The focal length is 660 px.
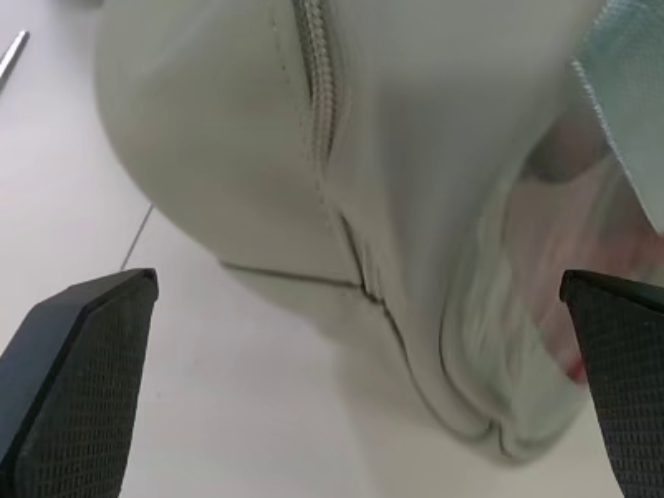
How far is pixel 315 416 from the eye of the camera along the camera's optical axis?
215 millimetres

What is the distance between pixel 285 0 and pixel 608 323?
6.4 centimetres

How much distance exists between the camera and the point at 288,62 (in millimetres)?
98

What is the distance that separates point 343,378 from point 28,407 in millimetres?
161

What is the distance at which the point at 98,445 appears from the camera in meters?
0.07

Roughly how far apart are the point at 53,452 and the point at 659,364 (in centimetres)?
6.9

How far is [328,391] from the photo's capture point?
21.6cm

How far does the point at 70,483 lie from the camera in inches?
2.64

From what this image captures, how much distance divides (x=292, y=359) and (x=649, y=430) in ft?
0.50

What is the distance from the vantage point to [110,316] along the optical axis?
81 mm

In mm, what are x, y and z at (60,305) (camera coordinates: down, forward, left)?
(7, 77, 33)

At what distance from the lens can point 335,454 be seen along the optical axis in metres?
0.21

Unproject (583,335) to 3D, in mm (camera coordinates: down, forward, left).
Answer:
(13, 100, -38)

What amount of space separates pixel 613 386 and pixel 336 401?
0.435 feet

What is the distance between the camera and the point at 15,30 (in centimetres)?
37.4

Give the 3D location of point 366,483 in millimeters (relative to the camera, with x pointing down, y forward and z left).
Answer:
(72, 200, -10)

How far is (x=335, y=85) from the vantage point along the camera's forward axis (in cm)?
9.5

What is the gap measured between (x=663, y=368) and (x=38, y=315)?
0.243 feet
